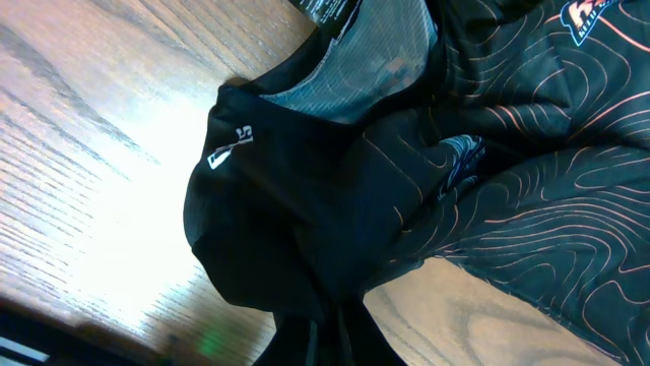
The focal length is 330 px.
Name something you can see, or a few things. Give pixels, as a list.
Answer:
- fabric [335, 193]

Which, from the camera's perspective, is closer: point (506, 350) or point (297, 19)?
point (297, 19)

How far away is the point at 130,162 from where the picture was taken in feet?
0.658

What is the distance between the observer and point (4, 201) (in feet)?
0.642

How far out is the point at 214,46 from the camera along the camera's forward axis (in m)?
0.189

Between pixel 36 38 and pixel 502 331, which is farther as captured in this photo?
pixel 502 331

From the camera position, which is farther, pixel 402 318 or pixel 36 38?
pixel 402 318

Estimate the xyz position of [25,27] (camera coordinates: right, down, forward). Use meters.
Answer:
(-0.160, -0.082, 0.173)

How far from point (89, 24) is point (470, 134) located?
0.230 meters

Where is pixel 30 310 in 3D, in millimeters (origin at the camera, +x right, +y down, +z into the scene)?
(-197, 84, 217)

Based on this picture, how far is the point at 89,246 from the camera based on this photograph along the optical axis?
211 mm

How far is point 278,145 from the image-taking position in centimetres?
19.3

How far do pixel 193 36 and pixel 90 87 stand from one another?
2.57 inches

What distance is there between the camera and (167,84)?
0.628ft

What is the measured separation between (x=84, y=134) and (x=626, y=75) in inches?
13.47

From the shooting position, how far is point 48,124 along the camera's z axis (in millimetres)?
188

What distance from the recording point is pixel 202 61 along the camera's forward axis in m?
0.191

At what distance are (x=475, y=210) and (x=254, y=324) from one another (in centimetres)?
17.8
